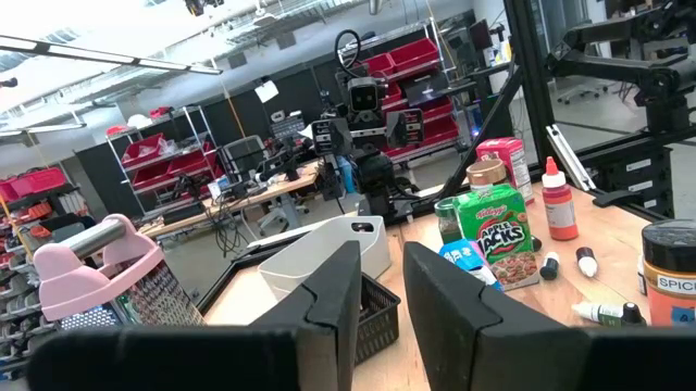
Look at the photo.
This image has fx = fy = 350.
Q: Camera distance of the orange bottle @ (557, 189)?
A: Approx. 18.8 inches.
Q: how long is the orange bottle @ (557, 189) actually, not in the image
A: Approx. 4.7 inches.
